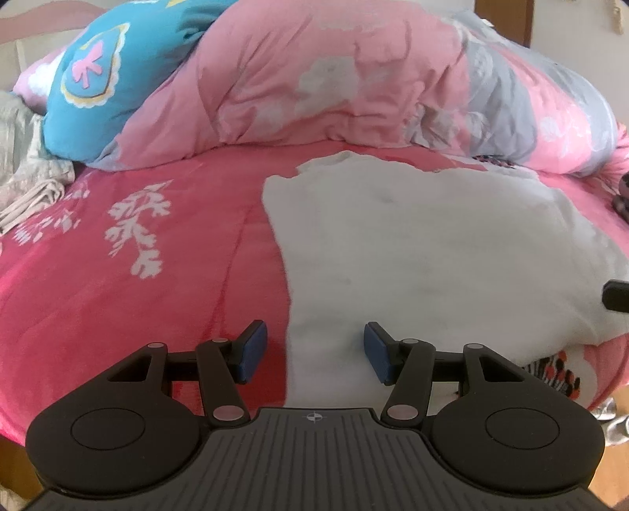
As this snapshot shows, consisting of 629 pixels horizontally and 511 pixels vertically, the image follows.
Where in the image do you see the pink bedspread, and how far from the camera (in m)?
(118, 283), 0.184 m

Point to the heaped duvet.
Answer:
(334, 79)

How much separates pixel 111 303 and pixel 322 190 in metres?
0.200

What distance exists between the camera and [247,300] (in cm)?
18.5

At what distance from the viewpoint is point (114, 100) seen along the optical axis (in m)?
0.255

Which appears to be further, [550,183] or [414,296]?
[550,183]

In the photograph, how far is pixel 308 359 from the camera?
0.145 metres

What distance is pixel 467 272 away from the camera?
0.189m

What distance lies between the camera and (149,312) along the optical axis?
169mm

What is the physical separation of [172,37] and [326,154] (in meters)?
0.267

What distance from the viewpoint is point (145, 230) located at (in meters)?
0.233

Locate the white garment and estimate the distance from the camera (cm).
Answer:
[452, 252], 20.5 cm

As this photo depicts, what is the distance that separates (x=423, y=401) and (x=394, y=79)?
1.413ft

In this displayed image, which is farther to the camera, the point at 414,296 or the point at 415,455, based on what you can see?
the point at 414,296

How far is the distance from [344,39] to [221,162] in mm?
236

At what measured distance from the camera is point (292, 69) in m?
0.321

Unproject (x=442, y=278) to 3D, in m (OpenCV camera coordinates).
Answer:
(0.085, 0.012, 0.183)

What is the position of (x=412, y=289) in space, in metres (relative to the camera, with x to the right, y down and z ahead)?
(0.061, 0.018, 0.176)

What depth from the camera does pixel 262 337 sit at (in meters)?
0.132
